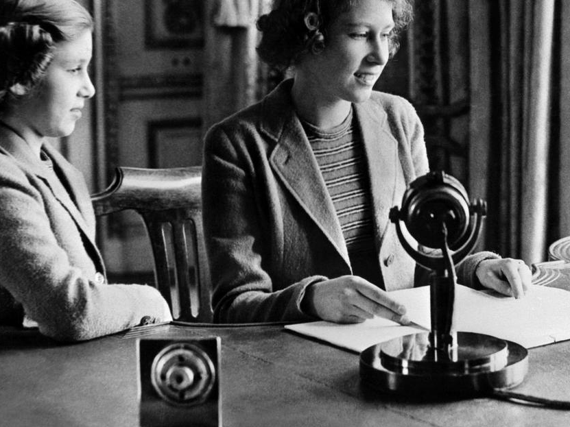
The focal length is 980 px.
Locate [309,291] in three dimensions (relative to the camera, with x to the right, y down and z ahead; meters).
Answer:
(0.04, 0.13, 1.66)

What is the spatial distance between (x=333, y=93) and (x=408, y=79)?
177 centimetres

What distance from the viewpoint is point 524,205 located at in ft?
10.4

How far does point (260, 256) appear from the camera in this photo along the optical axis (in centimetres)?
194

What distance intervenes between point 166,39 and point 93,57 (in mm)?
367

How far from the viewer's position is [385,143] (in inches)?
85.7

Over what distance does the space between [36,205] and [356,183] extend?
80cm

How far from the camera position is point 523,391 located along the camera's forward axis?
122cm

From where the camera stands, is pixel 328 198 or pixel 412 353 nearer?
pixel 412 353

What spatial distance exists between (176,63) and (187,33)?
0.51ft

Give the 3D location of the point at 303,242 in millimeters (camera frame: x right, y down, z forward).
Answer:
(38, 60, 1998)

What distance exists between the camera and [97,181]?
4.85 metres

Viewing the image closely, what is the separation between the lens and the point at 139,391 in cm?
109

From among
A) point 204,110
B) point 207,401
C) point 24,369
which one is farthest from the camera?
point 204,110

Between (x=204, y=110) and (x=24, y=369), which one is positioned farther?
(x=204, y=110)

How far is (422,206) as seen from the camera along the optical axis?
1277 millimetres

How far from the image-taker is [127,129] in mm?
4871

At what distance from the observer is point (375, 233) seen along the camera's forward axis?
2.09 meters

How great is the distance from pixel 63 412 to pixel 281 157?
94 cm

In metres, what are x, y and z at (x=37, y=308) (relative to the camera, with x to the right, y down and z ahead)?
(-0.38, 0.15, 1.51)

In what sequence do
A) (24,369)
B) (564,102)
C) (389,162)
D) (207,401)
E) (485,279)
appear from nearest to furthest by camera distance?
(207,401) → (24,369) → (485,279) → (389,162) → (564,102)

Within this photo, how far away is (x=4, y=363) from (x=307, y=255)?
0.74m

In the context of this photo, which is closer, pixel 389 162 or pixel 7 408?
pixel 7 408
